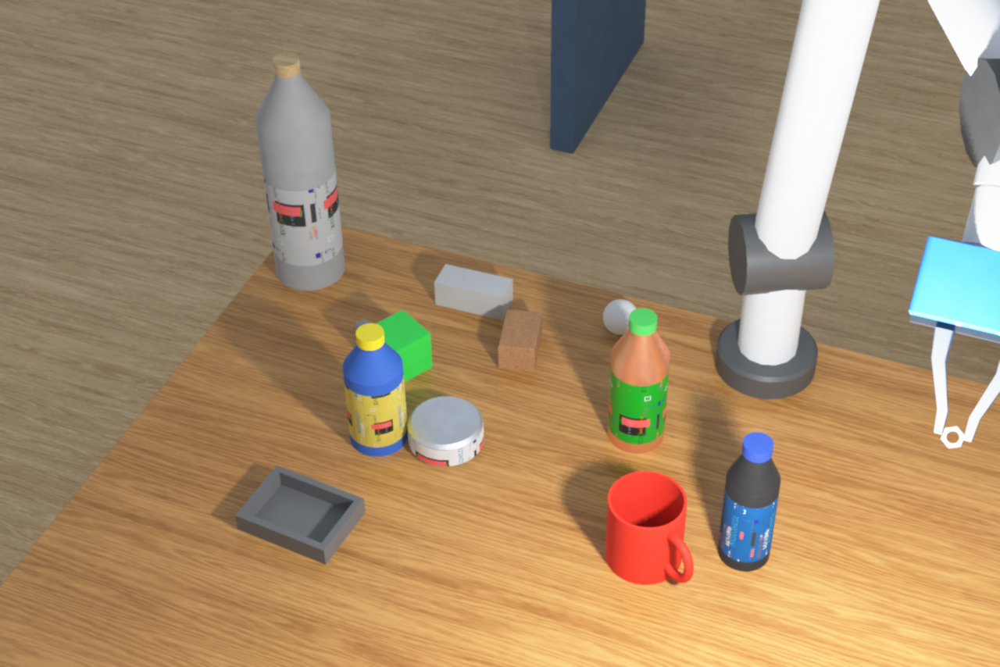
Input: Along the viewing direction, how far away is the block near [473, 291] in metres? Leave out the unit.
Output: 1.95
Input: I'd like to know the distance between the spot at [812, 303] and the block near [473, 291]. Give it in metres. Leave out the unit.
Output: 1.24
Input: How far does the camera sit from the ball near [618, 315] in metres? Leave out the unit.
Output: 1.91
Input: Depth estimate for the spot at [478, 236], please. Give it in metres. Leave out the unit.
Output: 3.19
Input: What's the camera depth reading for the bottle near [749, 505] in metres? Leave out the unit.
Output: 1.59
Input: From the bottle near [749, 505], how far is the ball near [618, 315] in metres? Leave out the unit.
Output: 0.39
